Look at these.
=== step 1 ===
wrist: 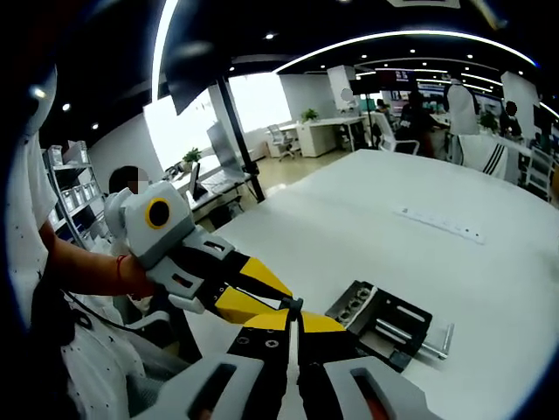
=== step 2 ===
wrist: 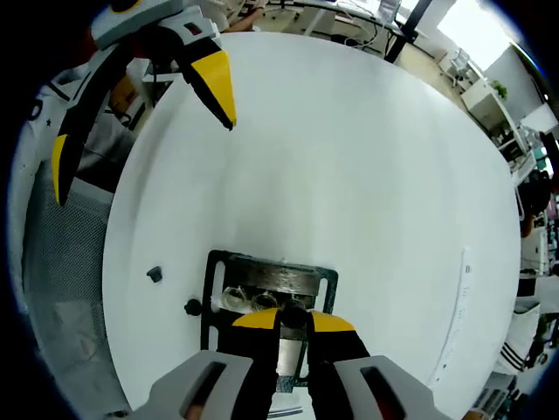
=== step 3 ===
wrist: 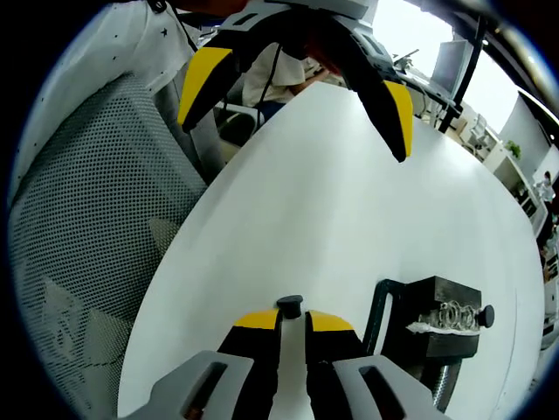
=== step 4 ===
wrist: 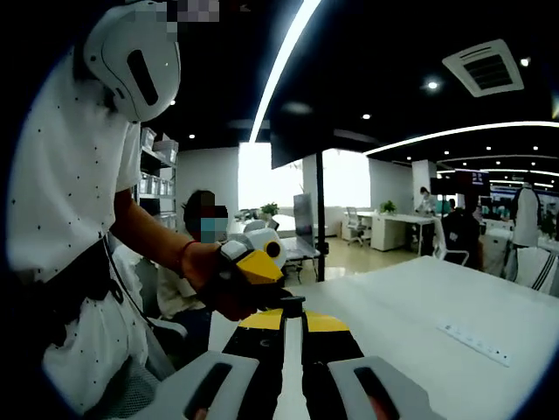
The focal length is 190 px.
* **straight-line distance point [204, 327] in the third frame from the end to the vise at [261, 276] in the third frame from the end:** 4 in
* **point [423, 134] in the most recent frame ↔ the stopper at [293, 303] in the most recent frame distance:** 189 in
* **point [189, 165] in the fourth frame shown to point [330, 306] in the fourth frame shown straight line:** 166 in
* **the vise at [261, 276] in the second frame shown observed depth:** 5 in
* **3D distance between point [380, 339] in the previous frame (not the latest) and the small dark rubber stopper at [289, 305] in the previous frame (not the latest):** 3 in
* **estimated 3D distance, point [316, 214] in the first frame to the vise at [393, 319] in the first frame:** 15 in
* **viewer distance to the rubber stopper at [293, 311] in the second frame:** 5 in
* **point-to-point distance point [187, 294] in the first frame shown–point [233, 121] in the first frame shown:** 32 in
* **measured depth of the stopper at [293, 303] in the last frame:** 5 in
